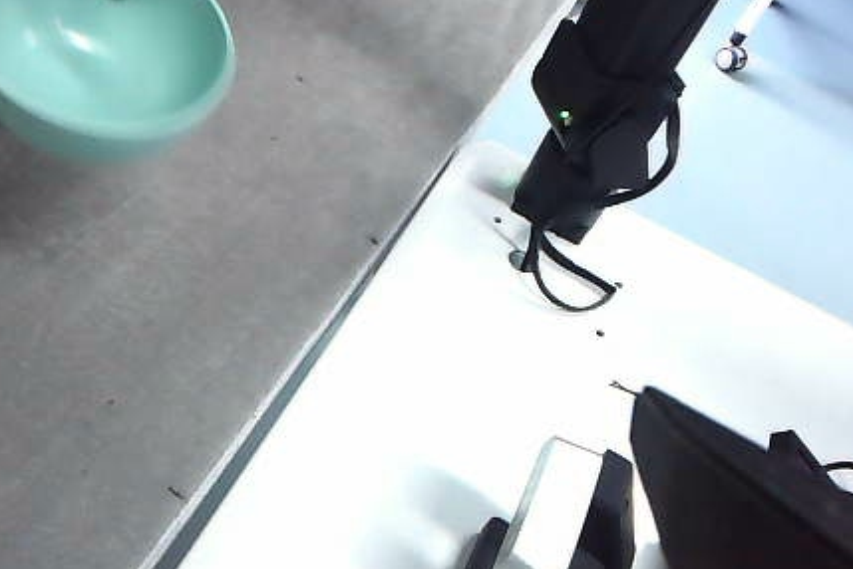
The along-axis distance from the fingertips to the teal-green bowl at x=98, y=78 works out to 40.1 centimeters.
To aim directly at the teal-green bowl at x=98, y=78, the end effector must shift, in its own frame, down.
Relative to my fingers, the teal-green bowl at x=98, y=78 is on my left.
